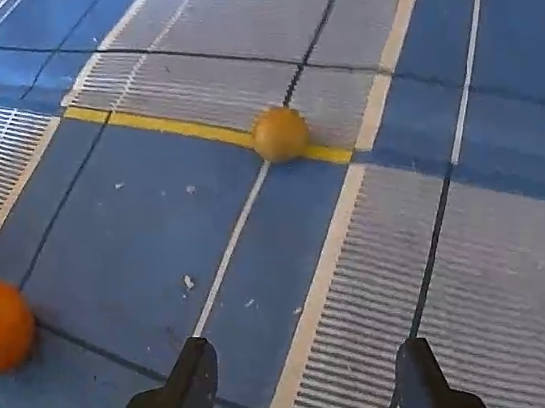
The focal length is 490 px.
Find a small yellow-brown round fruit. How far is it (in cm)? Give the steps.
Pixel: (282, 134)
Edge pixels: (252, 140), (307, 129)
Apparent span = √((307 − 252)² + (140 − 129)²) = 56 px
True span ≈ 2.3 cm
Distance = focal length × true span ÷ apparent span = 490 × 2.3 ÷ 56 = 20.1 cm
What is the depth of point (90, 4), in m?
0.30
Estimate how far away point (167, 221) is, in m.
0.20
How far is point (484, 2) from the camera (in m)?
0.23
